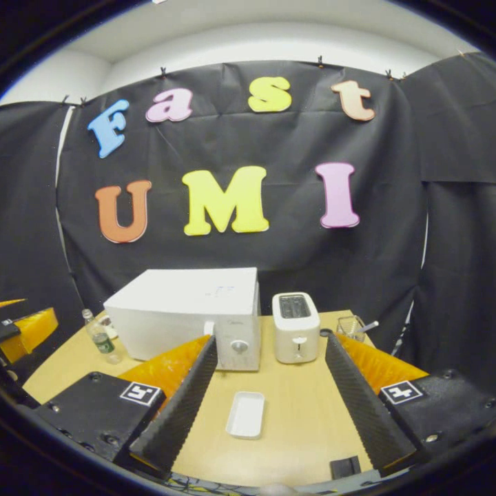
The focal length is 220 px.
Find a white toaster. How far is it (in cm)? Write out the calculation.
Location: (295, 333)
Endpoints: (274, 329), (320, 326)
Size in pixels = √((320 − 274)² + (329 − 326)²) = 46 px
Actual size ≈ 12.2 cm
Depth = focal length × actual size / size in pixels = 220 × 12.2 / 46 = 58.3 cm
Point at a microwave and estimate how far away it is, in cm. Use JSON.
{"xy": [184, 310], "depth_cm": 48.2}
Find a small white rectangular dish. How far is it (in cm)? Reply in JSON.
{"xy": [247, 414], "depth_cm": 38.7}
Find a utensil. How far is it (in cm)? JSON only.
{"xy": [370, 325], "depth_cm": 55.3}
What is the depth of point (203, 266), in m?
0.955
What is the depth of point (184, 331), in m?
0.491
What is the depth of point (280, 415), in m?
0.390
